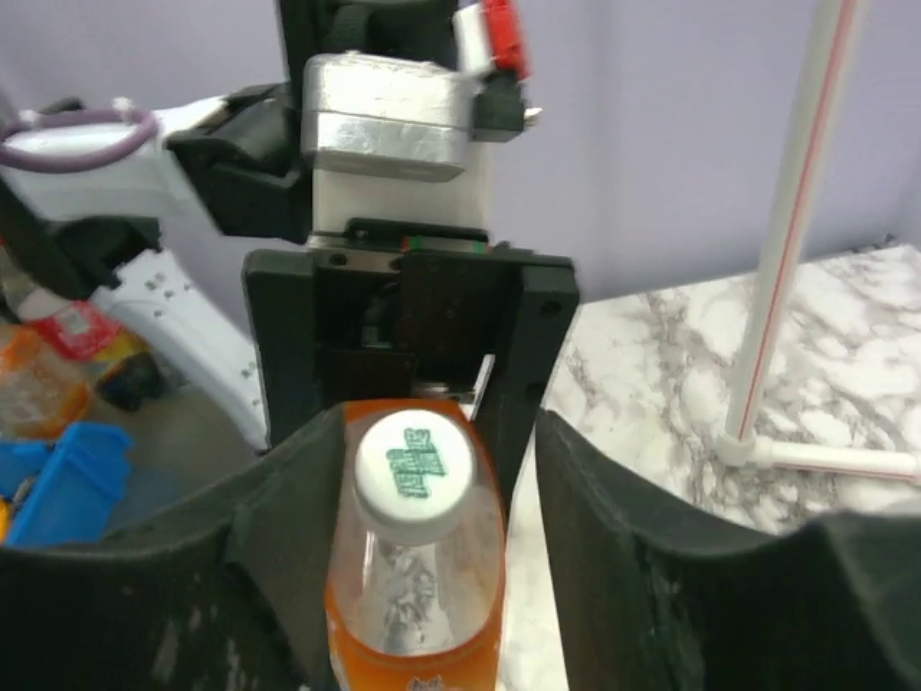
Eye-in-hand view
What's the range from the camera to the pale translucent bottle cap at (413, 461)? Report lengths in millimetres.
150 millimeters.
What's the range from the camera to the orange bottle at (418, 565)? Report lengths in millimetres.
162 millimeters.
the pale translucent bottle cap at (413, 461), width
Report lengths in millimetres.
31 millimeters.
